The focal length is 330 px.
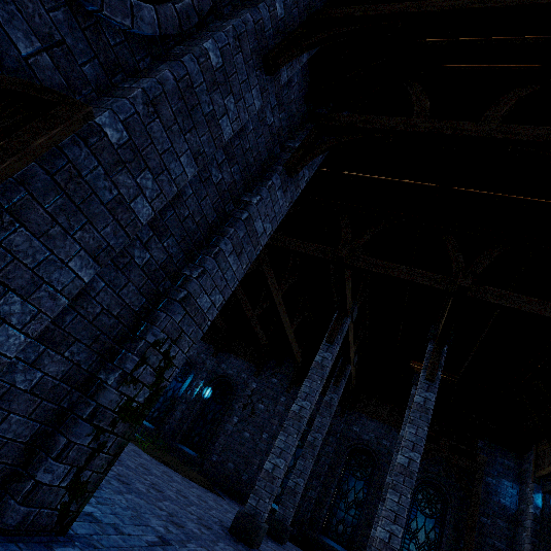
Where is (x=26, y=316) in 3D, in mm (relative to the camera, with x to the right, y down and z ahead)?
(-1888, 310, 2565)

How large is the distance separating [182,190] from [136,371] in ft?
7.03

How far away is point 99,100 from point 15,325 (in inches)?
77.9

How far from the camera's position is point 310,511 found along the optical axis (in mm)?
14418

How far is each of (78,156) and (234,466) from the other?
16.9 metres

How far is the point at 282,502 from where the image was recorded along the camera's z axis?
38.5 feet

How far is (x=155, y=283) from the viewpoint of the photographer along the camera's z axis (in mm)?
3995

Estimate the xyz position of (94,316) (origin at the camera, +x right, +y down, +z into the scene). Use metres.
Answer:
(-1.83, 0.41, 3.41)

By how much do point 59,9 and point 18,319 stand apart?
93.4 inches

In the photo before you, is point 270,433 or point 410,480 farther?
point 270,433

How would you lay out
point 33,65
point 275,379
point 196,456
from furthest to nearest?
point 275,379 → point 196,456 → point 33,65

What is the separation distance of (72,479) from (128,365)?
3.80ft

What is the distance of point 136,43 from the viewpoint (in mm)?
3088

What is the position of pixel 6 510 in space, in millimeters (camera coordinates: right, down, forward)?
(-2328, 2035, 2984)

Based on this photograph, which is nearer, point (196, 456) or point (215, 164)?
point (215, 164)

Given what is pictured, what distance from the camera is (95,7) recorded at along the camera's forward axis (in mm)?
2614

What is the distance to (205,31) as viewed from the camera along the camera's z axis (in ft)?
11.8

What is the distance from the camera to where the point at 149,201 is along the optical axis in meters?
3.24

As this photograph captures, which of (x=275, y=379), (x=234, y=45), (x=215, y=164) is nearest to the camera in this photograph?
(x=234, y=45)

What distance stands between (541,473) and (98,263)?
15893 mm

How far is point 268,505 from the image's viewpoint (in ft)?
27.8

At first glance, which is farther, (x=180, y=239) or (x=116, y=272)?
(x=180, y=239)

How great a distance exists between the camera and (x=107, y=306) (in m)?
3.51
